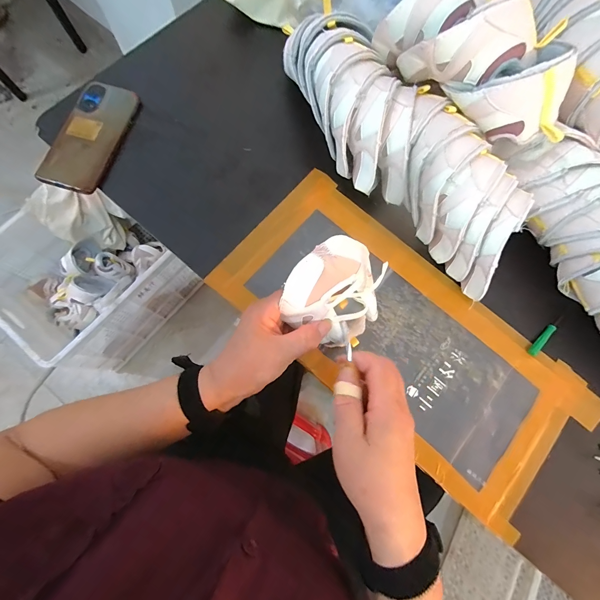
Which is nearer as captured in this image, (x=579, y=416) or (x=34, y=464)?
(x=34, y=464)

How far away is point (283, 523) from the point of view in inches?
11.02

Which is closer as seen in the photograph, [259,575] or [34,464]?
[259,575]

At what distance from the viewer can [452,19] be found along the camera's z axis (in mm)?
290

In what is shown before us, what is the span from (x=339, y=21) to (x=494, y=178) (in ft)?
0.893

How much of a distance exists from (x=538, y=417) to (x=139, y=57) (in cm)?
72.0

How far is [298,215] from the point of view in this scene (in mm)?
410

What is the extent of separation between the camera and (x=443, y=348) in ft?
1.220

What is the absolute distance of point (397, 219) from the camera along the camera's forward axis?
1.729 feet

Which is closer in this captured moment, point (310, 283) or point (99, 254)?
point (310, 283)

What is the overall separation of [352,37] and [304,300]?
318 mm

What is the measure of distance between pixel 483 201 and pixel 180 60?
47.2 centimetres

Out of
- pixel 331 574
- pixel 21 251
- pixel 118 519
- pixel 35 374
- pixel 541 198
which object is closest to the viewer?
pixel 118 519

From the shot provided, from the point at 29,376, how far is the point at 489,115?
1.427 m

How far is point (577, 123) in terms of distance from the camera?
0.346 m

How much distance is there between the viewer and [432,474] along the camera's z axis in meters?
0.338

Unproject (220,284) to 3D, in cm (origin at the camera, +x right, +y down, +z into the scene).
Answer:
(-10.0, -1.9, 38.0)

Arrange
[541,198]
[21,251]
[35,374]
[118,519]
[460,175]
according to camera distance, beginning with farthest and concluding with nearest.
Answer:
1. [35,374]
2. [21,251]
3. [541,198]
4. [460,175]
5. [118,519]

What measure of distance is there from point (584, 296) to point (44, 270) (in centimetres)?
132.9

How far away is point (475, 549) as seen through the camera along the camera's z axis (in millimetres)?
966

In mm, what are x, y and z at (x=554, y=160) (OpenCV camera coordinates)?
(278, -152, 333)

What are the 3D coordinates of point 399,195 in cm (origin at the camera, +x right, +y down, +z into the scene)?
(12.5, -13.0, 38.0)

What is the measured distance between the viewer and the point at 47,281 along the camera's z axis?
1010 mm
